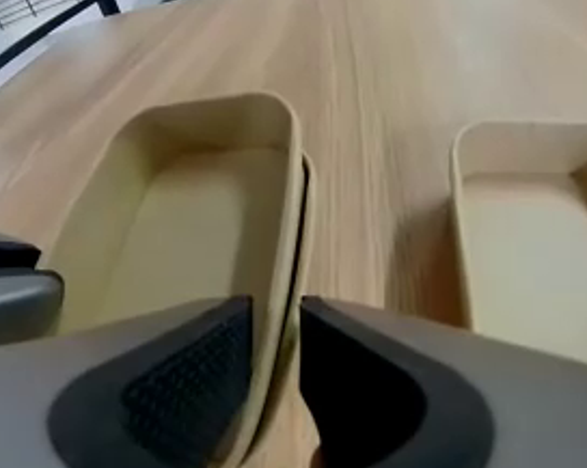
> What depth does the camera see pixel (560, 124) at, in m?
0.148 m
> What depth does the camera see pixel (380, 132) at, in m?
0.230 m
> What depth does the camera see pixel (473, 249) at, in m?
0.164 m
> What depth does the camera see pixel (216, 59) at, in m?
0.342 m
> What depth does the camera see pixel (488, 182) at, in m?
0.182 m
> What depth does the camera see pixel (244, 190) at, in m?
0.157 m
